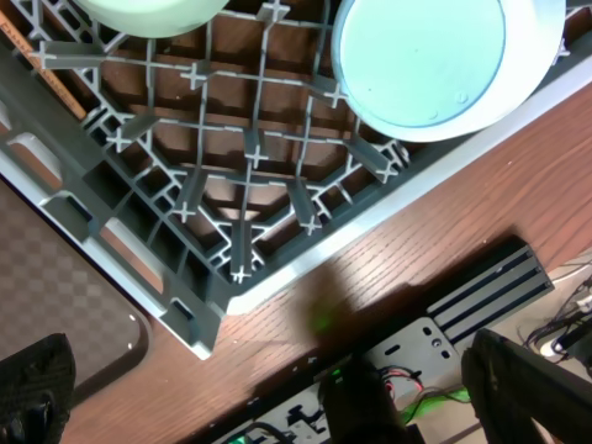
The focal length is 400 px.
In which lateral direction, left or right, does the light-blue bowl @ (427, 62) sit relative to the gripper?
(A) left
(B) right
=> B
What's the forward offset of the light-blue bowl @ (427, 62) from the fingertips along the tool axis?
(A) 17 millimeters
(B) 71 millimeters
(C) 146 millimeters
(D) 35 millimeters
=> C
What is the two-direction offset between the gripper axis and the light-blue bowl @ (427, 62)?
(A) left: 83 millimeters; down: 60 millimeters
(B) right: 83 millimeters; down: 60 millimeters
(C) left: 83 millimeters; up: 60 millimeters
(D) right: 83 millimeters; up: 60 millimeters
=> D
